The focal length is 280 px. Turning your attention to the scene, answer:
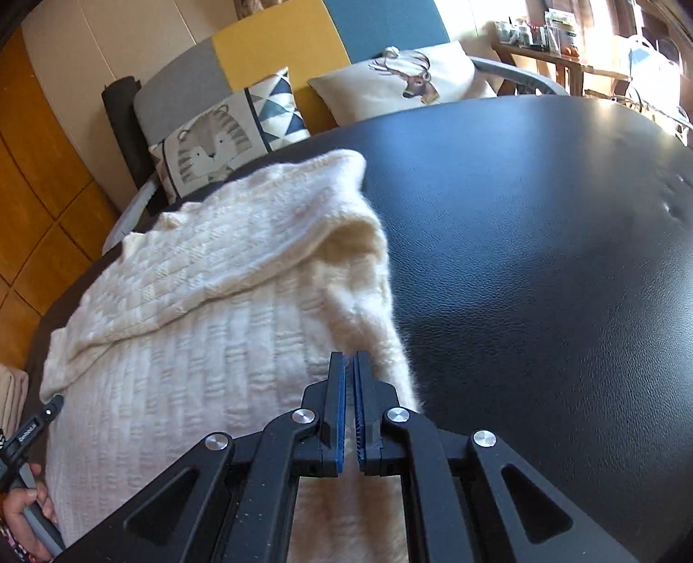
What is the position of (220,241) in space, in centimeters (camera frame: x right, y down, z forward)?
(-11.5, -3.6, 23.7)

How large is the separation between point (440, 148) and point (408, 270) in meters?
0.177

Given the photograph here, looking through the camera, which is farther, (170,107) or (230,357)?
(170,107)

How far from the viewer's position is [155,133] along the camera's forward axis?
72.6 centimetres

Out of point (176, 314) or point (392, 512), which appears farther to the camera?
point (176, 314)

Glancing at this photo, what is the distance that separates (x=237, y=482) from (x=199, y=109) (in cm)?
102.1

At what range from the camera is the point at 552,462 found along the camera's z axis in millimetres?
80

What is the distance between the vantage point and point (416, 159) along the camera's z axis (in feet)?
0.872

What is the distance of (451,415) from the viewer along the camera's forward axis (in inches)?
4.51

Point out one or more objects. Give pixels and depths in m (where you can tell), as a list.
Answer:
- deer cushion (408, 80): 0.640 m
- cluttered shelf (554, 38)
- sweater (189, 325): 0.187 m

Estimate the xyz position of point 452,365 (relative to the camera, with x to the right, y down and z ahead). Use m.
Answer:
(0.054, 0.042, 0.131)

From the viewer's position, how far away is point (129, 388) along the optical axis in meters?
0.161

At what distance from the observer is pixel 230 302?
19.0 cm

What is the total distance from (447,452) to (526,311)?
10.6cm

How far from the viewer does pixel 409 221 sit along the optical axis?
0.679 ft

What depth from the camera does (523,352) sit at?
0.398ft

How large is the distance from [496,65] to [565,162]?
68.8 centimetres

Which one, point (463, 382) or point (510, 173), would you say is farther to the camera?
point (510, 173)
